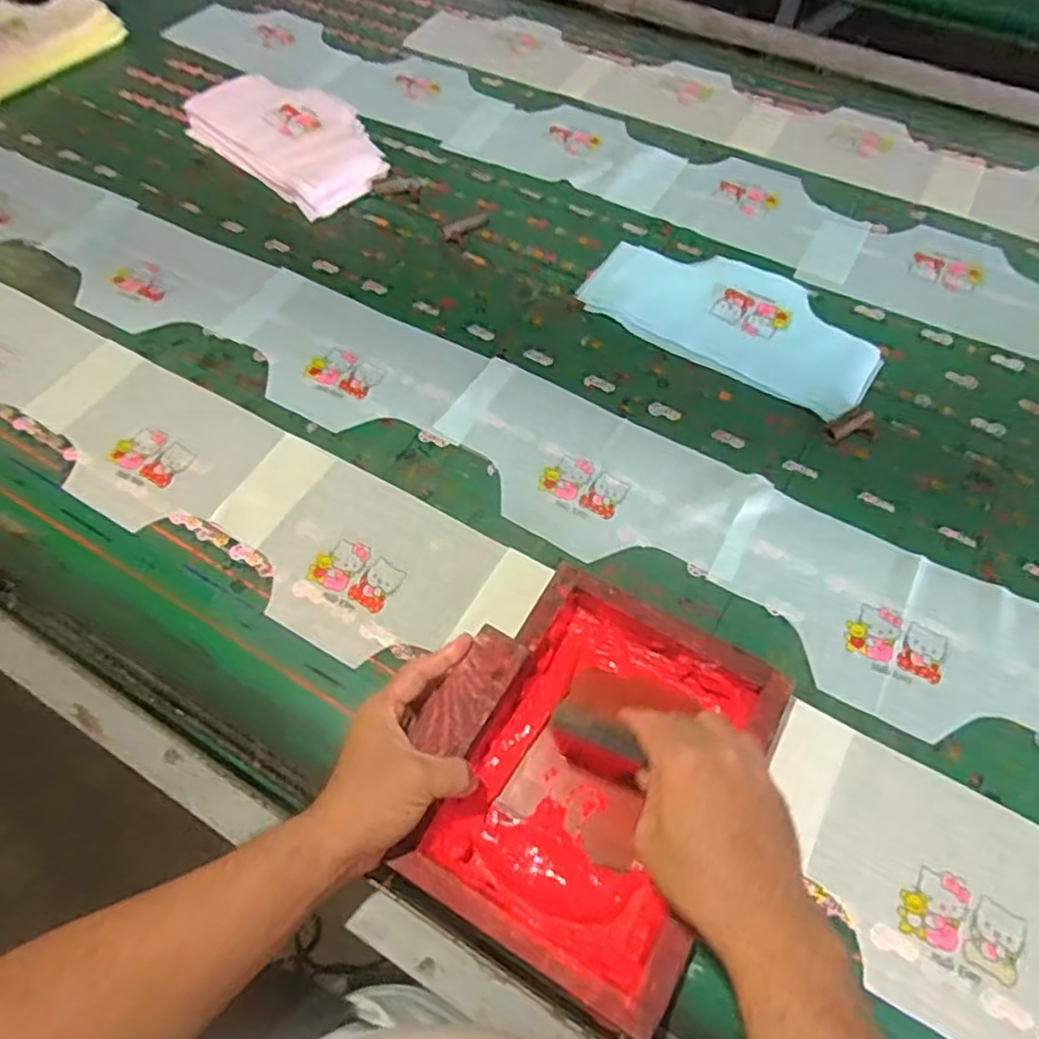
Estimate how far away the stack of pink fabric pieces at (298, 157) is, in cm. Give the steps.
Edge pixels: (214, 85), (367, 193)
Physical size: about 26.2 cm
Apparent size = sqrt((367 - 214)^2 + (193 - 85)^2) = 187 px
Focal length: about 680 px
Depth = focal length * physical size / apparent size = 680 * 26.2 / 187 = 95.3 cm
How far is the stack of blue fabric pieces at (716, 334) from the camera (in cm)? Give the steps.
Edge pixels: (605, 259), (876, 378)
Physical size: about 33.9 cm
Apparent size = sqrt((876 - 605)^2 + (378 - 259)^2) = 296 px
Depth = focal length * physical size / apparent size = 680 * 33.9 / 296 = 77.9 cm
